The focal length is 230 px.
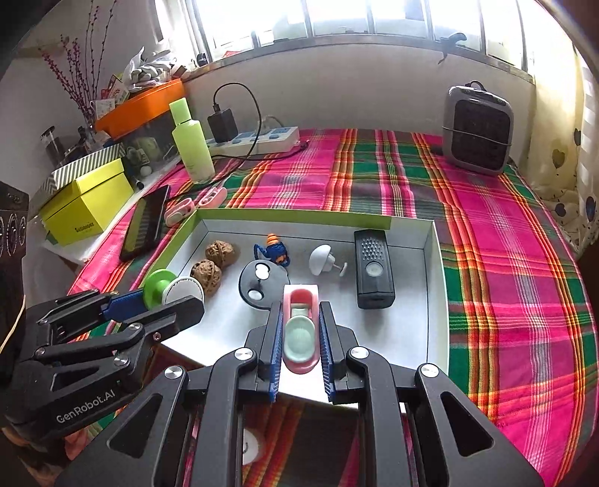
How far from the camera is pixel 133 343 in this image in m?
0.08

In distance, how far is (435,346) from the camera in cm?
12.1

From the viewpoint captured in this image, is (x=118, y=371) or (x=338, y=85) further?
(x=338, y=85)

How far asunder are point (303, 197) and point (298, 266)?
10.6cm

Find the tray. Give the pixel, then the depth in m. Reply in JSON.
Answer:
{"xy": [436, 300], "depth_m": 0.139}

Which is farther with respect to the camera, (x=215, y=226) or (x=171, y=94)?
(x=171, y=94)

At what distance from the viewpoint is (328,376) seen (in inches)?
2.86

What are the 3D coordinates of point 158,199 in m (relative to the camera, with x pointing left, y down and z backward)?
(0.235, -0.087, -0.332)

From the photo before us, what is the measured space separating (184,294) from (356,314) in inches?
4.76

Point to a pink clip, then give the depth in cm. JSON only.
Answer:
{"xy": [300, 330], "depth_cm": 10.4}

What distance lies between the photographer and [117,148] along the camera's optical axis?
0.38 meters

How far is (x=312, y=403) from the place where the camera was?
0.414 ft

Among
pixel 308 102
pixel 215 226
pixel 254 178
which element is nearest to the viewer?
pixel 215 226

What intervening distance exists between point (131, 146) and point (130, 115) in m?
0.11

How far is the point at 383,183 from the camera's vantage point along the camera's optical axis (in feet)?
0.90

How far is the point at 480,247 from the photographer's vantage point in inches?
7.08

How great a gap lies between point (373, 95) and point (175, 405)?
0.59m

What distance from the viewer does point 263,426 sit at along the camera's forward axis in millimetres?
119

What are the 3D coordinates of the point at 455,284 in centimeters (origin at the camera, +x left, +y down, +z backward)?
(-13.5, 2.8, -16.4)
